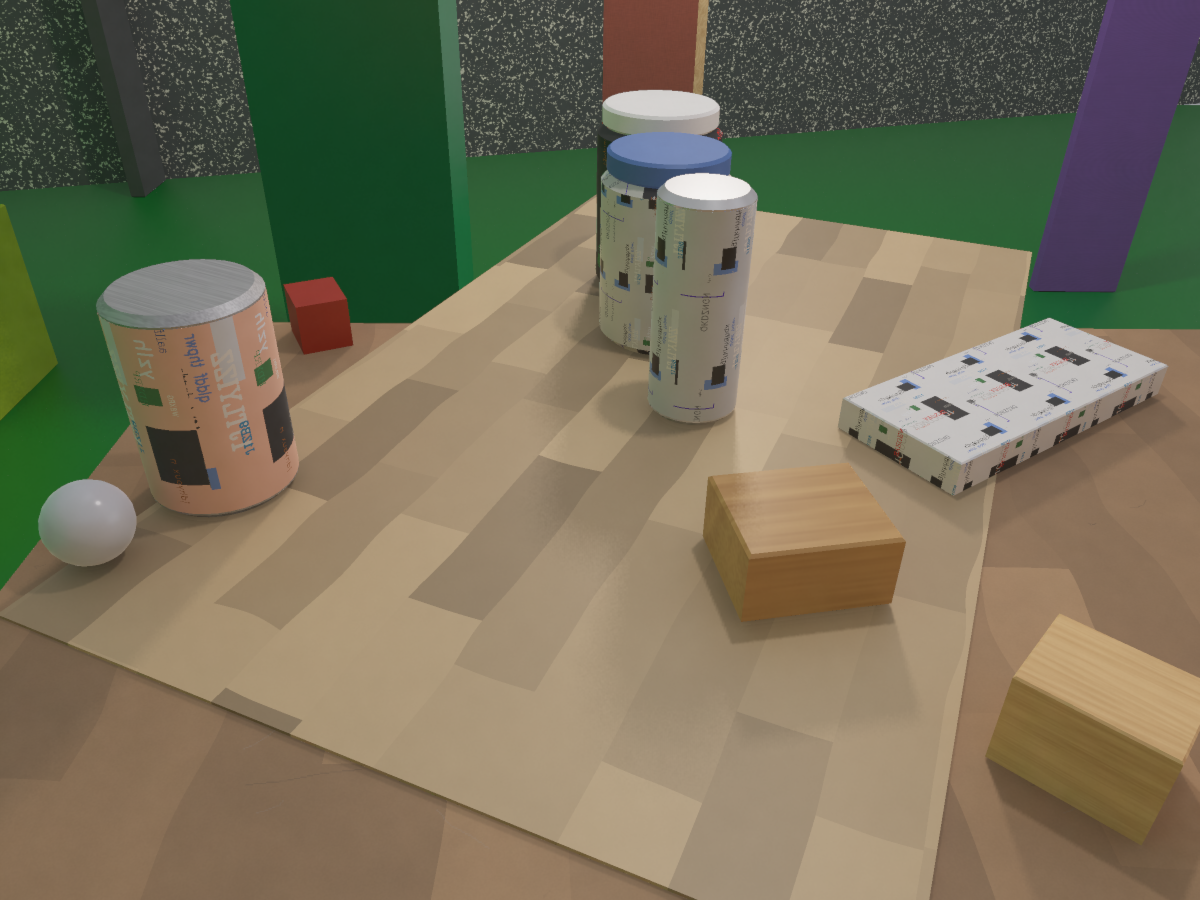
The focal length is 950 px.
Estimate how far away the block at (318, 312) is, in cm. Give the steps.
Real size: about 4.9 cm
Endpoints: (313, 280), (325, 350)
Size in the image = sqrt((325 - 313)^2 + (350 - 280)^2) = 71 px
Distance from the camera = focal length * real size / size in the image = 950 * 4.9 / 71 = 65.6 cm
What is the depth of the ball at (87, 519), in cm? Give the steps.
Real size: about 3.8 cm
Endpoints: (87, 480), (87, 565)
Size in the image = 565 - 480 = 85 px
Distance from the camera = focal length * real size / size in the image = 950 * 3.8 / 85 = 42.5 cm
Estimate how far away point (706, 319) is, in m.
0.514
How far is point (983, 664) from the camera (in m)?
0.399
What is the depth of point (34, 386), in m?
2.228
